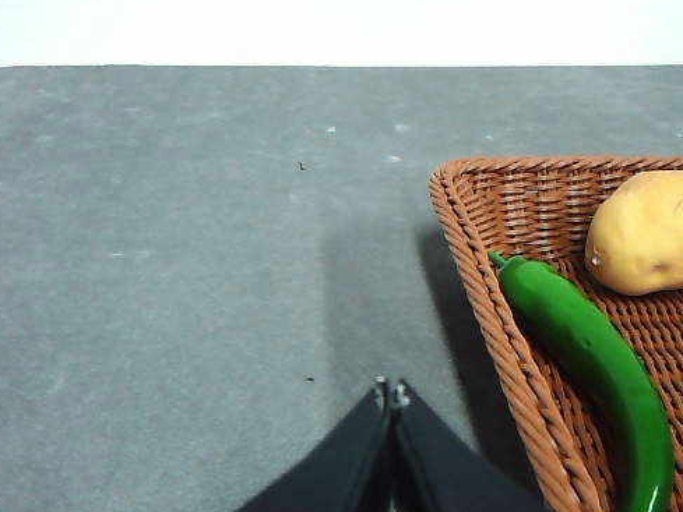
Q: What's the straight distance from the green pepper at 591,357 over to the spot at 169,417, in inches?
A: 7.1 inches.
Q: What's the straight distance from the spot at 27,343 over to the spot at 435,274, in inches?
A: 8.4 inches.
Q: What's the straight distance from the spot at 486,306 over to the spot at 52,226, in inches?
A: 11.5 inches.
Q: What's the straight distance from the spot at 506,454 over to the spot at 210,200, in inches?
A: 10.8 inches.
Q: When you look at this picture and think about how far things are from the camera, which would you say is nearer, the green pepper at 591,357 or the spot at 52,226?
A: The green pepper at 591,357.
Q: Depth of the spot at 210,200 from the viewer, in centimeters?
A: 44.5 centimeters.
